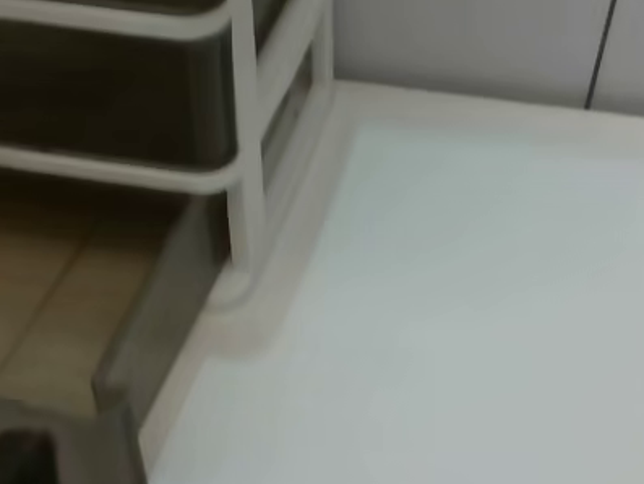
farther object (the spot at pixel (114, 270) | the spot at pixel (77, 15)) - the spot at pixel (114, 270)
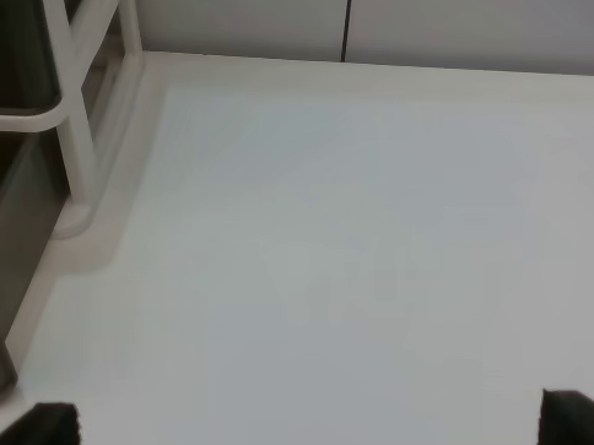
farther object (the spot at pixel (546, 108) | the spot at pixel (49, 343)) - the spot at pixel (546, 108)
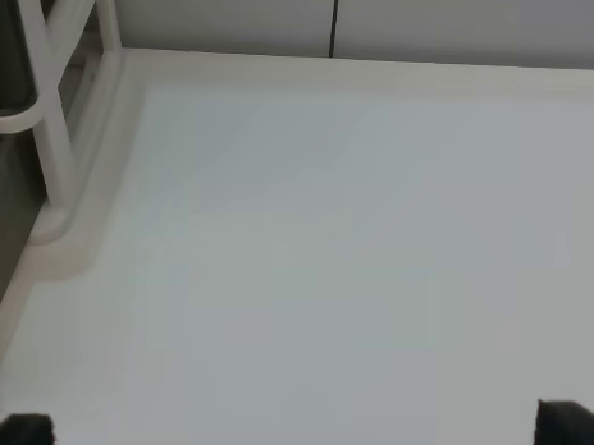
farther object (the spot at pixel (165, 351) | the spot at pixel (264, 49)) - the spot at pixel (264, 49)
